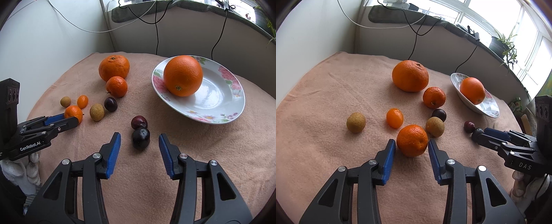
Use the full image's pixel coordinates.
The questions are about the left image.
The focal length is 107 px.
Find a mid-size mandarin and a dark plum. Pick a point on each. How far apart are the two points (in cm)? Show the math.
Mid-size mandarin: pixel (117, 86), depth ≈ 17.5 cm
Dark plum: pixel (140, 140), depth ≈ 11.9 cm
Offset in the image plane ≈ 8.3 cm
Depth offset = 17.5 − 11.9 = 5.6 cm
Total distance = √(offset in the image plane² + depth offset²) = √(8.3² + 5.6²) = 10.0 cm
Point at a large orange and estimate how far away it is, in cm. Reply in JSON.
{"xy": [182, 76], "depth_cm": 12.9}
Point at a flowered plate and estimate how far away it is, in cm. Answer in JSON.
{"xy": [224, 96], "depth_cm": 14.8}
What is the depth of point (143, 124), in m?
0.138
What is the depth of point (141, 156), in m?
0.124
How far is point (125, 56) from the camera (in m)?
0.312
